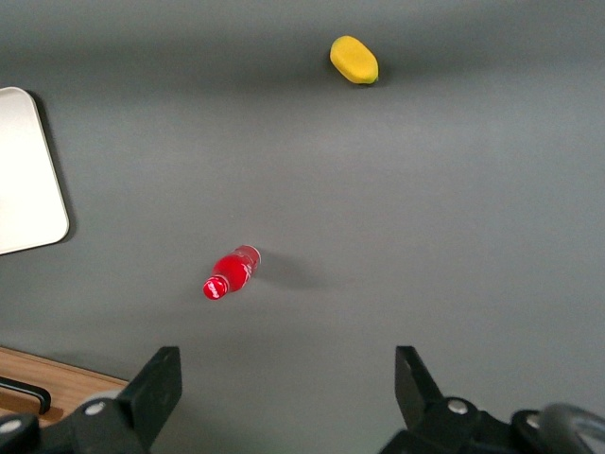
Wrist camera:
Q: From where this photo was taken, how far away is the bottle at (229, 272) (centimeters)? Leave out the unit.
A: 49.1
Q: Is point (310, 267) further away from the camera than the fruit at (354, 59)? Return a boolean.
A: True
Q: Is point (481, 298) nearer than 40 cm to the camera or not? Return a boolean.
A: False
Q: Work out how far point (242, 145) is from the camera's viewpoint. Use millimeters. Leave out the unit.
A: 598
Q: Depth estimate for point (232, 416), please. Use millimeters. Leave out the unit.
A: 677
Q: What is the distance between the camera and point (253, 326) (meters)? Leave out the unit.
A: 0.642
